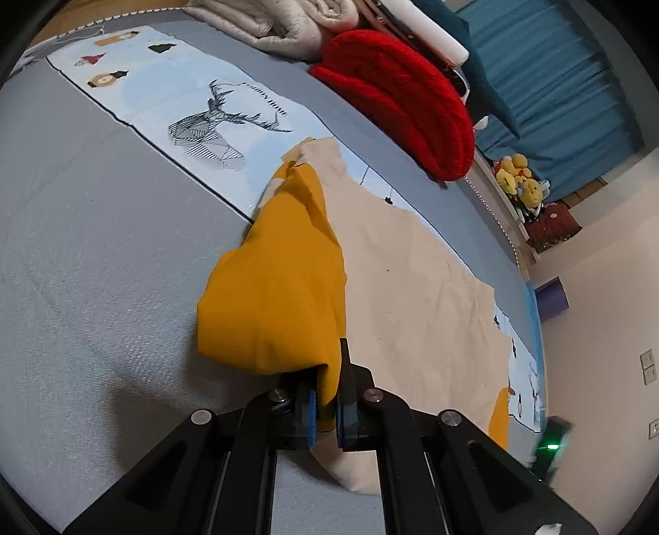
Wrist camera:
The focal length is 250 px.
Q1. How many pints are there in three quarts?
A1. There are six pints in three quarts.

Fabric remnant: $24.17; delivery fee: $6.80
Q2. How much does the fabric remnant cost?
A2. The fabric remnant costs $24.17.

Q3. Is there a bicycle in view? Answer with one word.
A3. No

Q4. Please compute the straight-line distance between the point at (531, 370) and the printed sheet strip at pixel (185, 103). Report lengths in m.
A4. 1.242

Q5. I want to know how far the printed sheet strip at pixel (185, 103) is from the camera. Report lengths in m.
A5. 0.260

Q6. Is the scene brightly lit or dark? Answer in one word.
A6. Bright

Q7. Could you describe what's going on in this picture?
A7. A black gripper is holding part of a mustard-yellow and beige piece of fabric on a gray surface. Under the fabric is a pale printed strip with a geometric deer drawing, and folded textiles, including a bright red one, sit behind it. In the background there are a blue curtain, some yellow plush toys and a pale wall.

